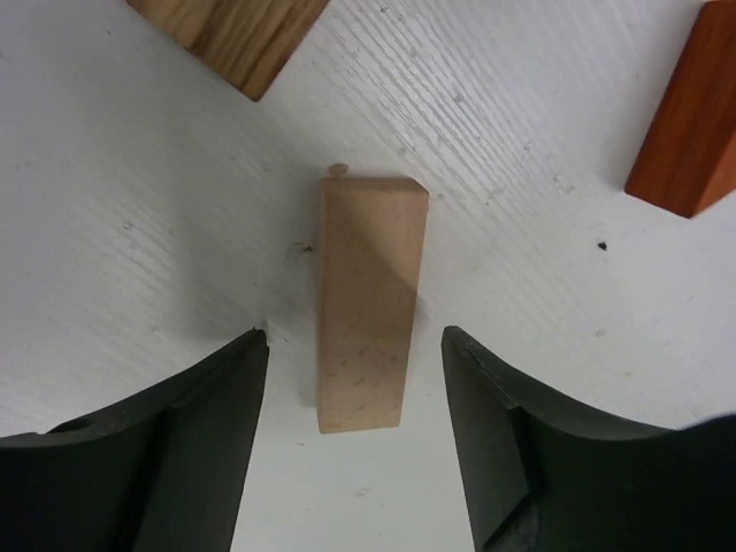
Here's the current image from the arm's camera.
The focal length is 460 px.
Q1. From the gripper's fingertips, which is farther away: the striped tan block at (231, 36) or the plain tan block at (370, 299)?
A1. the striped tan block

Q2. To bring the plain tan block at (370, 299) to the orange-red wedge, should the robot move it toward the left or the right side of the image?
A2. right

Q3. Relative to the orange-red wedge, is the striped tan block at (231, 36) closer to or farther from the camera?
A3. closer

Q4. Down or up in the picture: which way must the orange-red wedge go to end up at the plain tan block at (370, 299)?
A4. down

